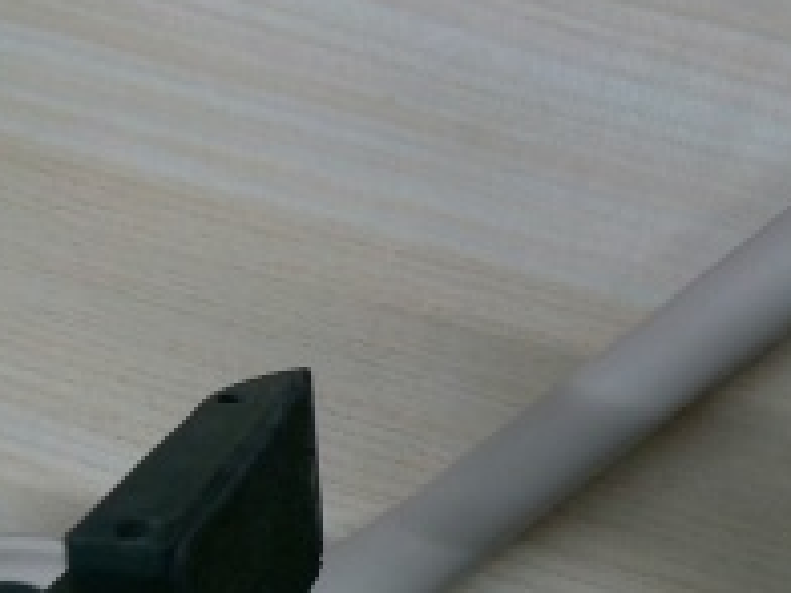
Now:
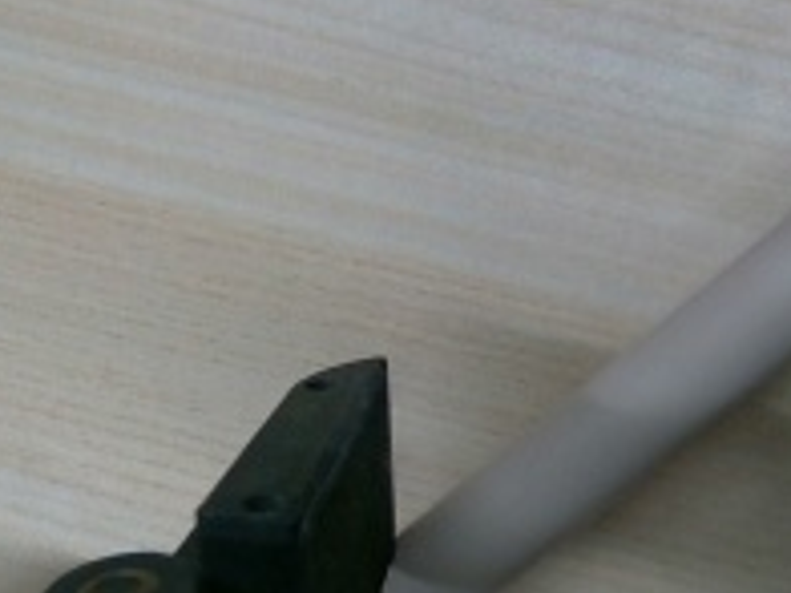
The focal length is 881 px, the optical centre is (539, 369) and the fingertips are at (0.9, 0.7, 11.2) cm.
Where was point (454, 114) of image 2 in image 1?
[489, 130]
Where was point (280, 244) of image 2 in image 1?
[331, 235]
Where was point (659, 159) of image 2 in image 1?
[666, 172]
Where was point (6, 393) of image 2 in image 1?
[81, 359]
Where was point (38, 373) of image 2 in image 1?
[111, 342]
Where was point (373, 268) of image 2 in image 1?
[412, 259]
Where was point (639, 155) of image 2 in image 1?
[649, 168]
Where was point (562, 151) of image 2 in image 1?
[582, 163]
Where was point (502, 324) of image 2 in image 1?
[524, 311]
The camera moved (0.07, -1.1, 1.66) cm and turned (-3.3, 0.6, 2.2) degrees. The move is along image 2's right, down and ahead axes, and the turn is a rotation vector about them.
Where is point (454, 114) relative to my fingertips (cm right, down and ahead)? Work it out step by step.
In image 1: (489, 130)
Lens distortion: small
Corrected for the turn = (489, 130) rotated by (3.3, -0.6, -2.2) degrees = (468, 77)
Parallax in y = 77 - 114 = -37 px
Pixels from centre = 77 - 369 = -292 px
Depth = (focal length * move down - pixels from centre * move ahead) / parallax = (881 * (-1.1) - (-292) * 1.66) / (-37) = (-969.1 - (-484.72)) / (-37) = -484.38 / (-37) = 13.1 cm
Right of the camera = (x - centre x) * depth / focal length = (454 - 539) * 13.1 / 881 = -1.3 cm
Down from the camera = (y - centre y) * depth / focal length = (114 - 369) * 13.1 / 881 = -3.8 cm
Offset = (right, down, depth) - fingertips = (-1.3, -3.8, 13.1) - (0.9, 0.7, 11.2) = (-2.2, -4.5, 1.9) cm
If I closed now, would that point be between the fingertips? no
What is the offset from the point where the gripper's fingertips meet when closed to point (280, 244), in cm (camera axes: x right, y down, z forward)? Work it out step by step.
In image 1: (331, 235)
Lens distortion: small
Corrected for the turn = (331, 235) rotated by (3.3, -0.6, -2.2) degrees = (313, 191)
Parallax in y = 191 - 244 = -53 px
Pixels from centre = 191 - 369 = -178 px
Depth = (focal length * move down - pixels from centre * move ahead) / parallax = (881 * (-1.1) - (-178) * 1.66) / (-53) = (-969.1 - (-295.48)) / (-53) = -673.62 / (-53) = 12.7 cm
Right of the camera = (x - centre x) * depth / focal length = (280 - 539) * 12.7 / 881 = -3.7 cm
Down from the camera = (y - centre y) * depth / focal length = (244 - 369) * 12.7 / 881 = -1.8 cm
Offset = (right, down, depth) - fingertips = (-3.7, -1.8, 12.7) - (0.9, 0.7, 11.2) = (-4.6, -2.5, 1.5) cm
If I closed now, would that point be between the fingertips? no
